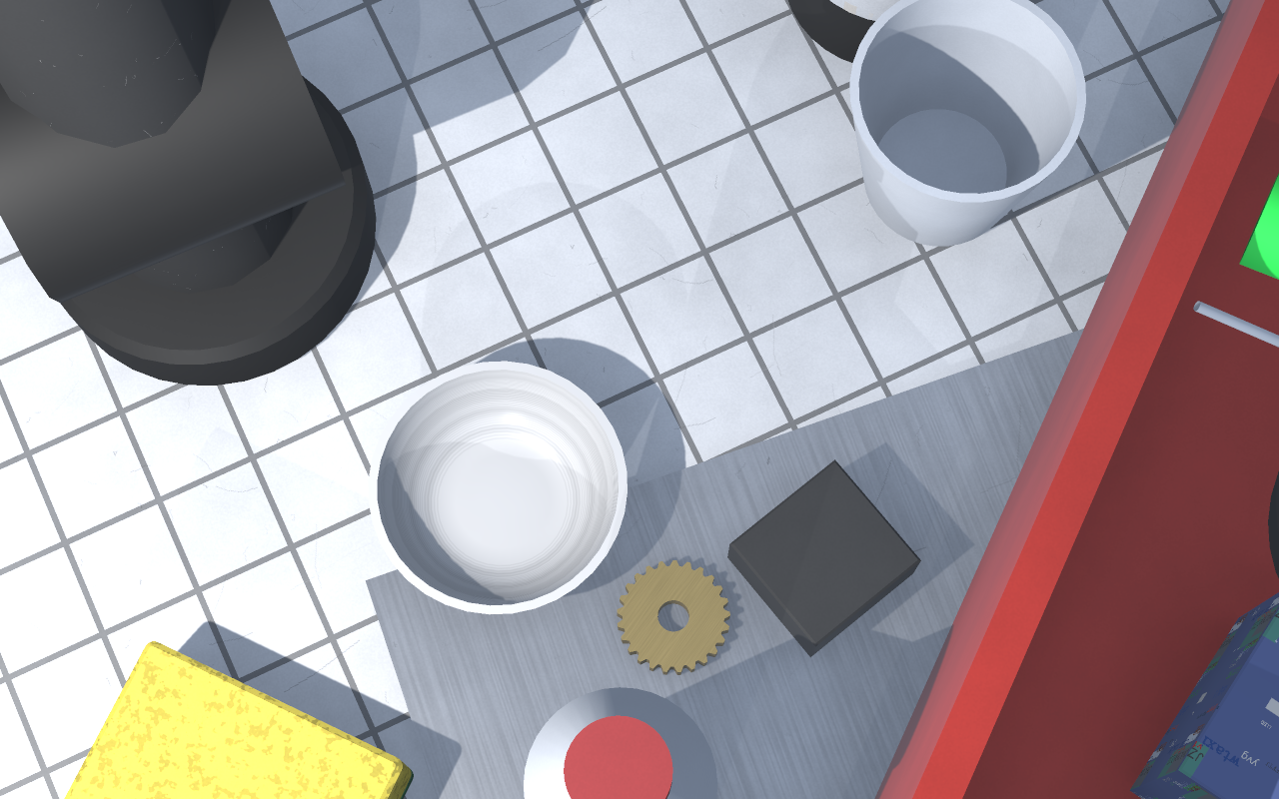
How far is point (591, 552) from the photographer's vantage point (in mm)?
748

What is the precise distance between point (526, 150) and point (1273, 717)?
327mm

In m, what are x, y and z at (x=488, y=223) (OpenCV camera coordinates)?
(-0.054, -0.063, 0.803)

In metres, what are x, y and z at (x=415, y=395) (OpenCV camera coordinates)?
(-0.076, -0.002, 0.755)

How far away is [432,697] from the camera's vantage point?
2.484 ft

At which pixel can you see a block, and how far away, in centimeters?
(822, 557), 74.2 centimeters

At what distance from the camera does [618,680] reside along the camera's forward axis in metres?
0.758

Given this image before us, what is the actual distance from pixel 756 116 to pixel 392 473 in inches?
7.44

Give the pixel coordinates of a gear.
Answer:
(662, 640)

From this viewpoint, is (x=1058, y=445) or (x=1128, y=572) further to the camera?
(x=1128, y=572)

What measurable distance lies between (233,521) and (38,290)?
0.368 ft

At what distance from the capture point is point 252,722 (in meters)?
0.721

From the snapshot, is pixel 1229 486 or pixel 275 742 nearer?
pixel 275 742

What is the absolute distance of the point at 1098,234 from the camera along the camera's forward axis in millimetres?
801

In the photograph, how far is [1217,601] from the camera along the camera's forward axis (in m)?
0.763

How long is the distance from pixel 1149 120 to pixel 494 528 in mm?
281

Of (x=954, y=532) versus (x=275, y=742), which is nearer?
(x=275, y=742)

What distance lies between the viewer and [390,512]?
753mm

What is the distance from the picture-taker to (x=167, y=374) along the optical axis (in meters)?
0.773
